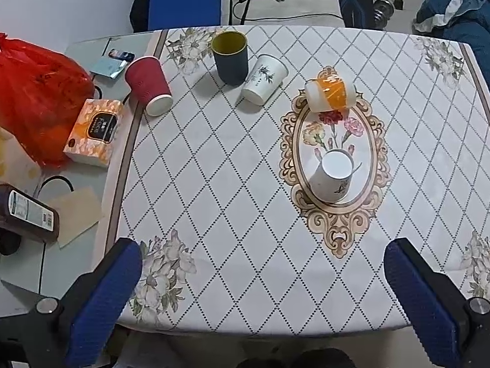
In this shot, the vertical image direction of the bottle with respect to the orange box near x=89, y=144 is down.
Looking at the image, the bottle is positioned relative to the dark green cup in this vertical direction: down.
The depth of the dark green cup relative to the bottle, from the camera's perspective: farther.
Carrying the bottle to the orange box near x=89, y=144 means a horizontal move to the right in the frame.
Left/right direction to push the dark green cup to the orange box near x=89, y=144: left.
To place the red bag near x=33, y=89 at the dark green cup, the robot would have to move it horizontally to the right in the image.
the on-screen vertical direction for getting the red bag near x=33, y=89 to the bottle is down
